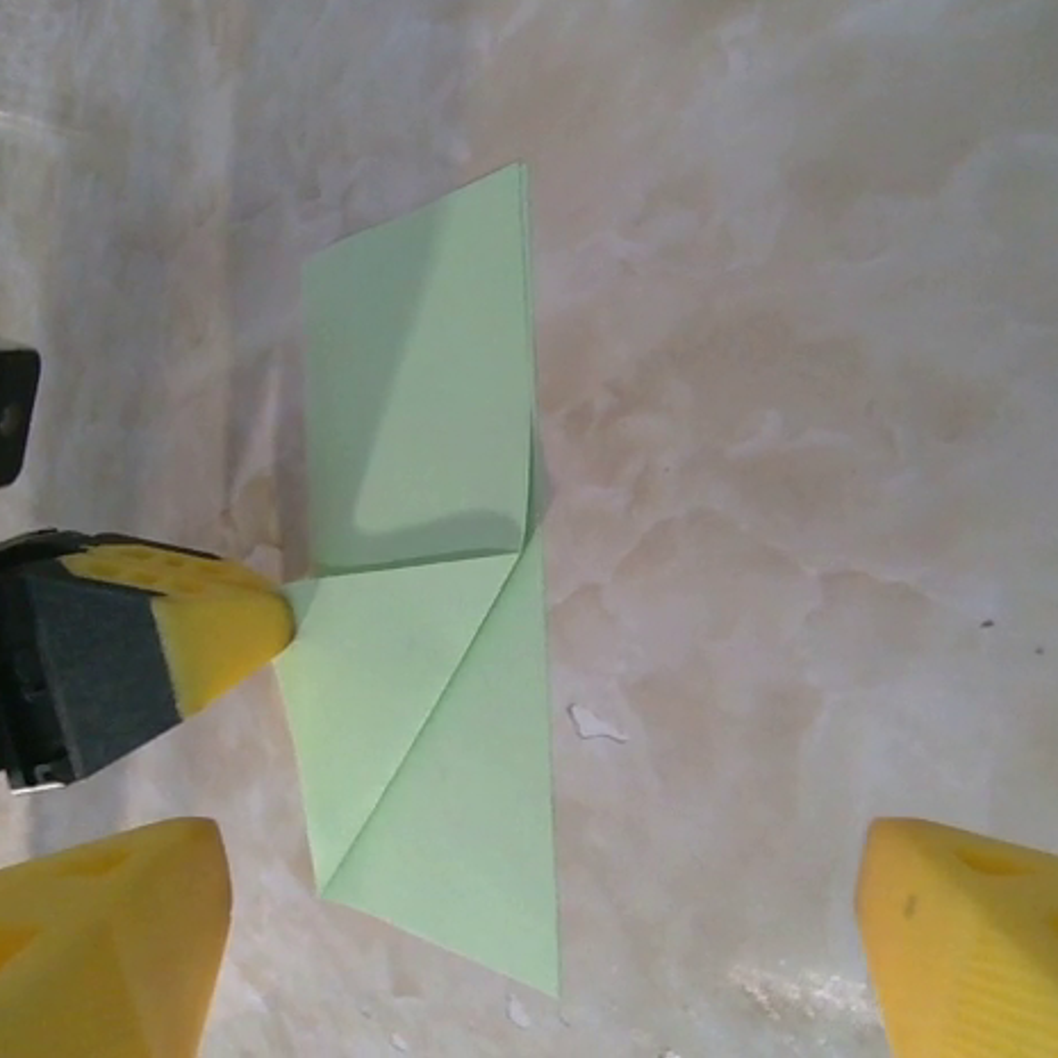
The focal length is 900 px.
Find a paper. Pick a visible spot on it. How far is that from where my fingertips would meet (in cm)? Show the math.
Where the fingertips would meet: pixel (545, 864), depth ~ 9.3 cm
Paper: pixel (415, 688), depth ~ 24.3 cm
Forward = object depth - fingertip depth = 24.3 - 9.3 = 15.0 cm
Right of the fingertips ~ -3.4 cm
Down from the fingertips ~ 0.9 cm
Distance = sqrt(forward**2 + right**2 + down**2) = sqrt(15.0**2 + (-3.4)**2 + 0.9**2) = 15.4 cm
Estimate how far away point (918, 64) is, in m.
0.146
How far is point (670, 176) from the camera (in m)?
0.182
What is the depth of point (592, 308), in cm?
19.6
